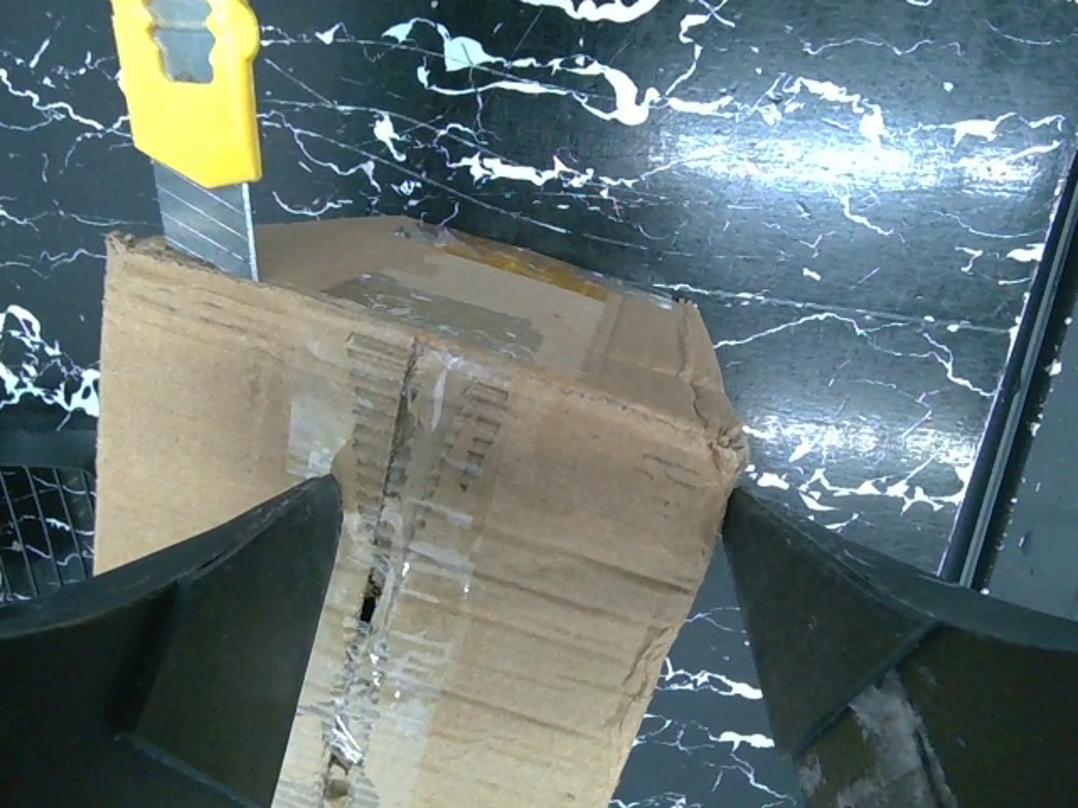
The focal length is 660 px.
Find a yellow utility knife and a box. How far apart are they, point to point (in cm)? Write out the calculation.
Yellow utility knife: pixel (186, 51), depth ≈ 11.4 cm
Box: pixel (522, 421), depth ≈ 13.2 cm
Difference across the image ≈ 8.8 cm
Depth difference = 13.2 − 11.4 = 1.8 cm
Straight-line distance = √(difference across the image² + depth difference²) = √(8.8² + 1.8²) = 9.0 cm
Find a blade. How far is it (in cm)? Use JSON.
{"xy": [208, 223], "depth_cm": 13.1}
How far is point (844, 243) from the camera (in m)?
0.283
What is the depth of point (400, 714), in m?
0.160
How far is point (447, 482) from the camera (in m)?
0.139
